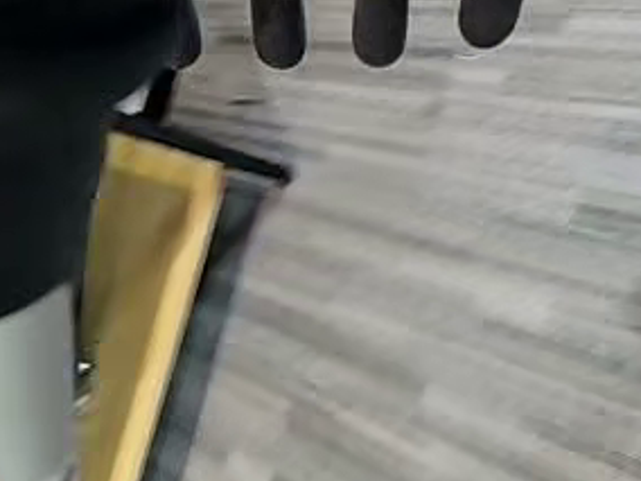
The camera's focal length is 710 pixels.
Relative to the camera, point (190, 425) is deeper than point (28, 362) by 32.1 inches.
Comparing how far point (57, 425) and point (596, 177) are from the camera, the nearer is point (57, 425).
The range from the camera to point (606, 28) is 25.9 inches.
When point (28, 299) and point (195, 398) are compared by camera distance, the farther is point (195, 398).
